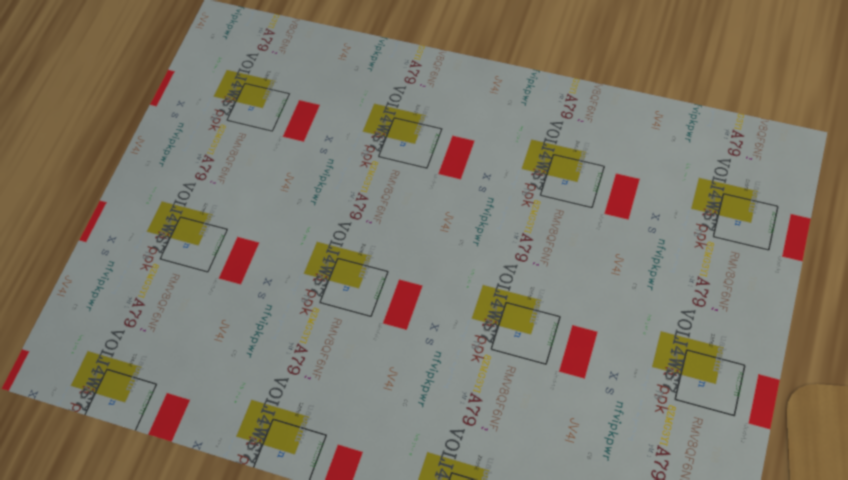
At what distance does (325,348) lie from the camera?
44.4 cm

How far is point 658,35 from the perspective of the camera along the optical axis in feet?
1.654

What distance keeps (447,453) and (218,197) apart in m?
0.154

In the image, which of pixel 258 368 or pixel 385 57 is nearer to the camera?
pixel 258 368

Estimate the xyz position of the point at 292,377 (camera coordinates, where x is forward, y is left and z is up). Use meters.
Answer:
(0.439, 0.053, -0.055)

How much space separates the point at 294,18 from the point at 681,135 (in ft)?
0.626

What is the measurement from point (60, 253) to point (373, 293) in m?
0.139

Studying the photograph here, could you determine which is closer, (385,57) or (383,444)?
(383,444)

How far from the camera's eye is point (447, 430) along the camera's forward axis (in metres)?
0.424

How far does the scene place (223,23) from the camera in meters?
0.528

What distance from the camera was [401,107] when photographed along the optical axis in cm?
49.6

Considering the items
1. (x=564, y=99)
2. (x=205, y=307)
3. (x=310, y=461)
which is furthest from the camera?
(x=564, y=99)

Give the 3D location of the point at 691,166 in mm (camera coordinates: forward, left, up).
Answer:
(470, -115, 32)

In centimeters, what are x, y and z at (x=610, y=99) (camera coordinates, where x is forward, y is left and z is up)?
(48.9, -8.3, 6.3)

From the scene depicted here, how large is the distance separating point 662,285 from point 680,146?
6.8 centimetres

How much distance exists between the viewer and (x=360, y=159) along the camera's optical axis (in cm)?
48.5

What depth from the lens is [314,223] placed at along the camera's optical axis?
47.2 cm

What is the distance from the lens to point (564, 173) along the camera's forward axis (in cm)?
47.3

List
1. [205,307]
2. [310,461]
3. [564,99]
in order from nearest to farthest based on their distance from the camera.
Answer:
[310,461], [205,307], [564,99]

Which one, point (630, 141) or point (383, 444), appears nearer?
point (383, 444)

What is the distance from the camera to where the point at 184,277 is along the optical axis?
464mm

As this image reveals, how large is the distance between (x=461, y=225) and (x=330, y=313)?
67 mm

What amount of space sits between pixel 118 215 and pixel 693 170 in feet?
0.823
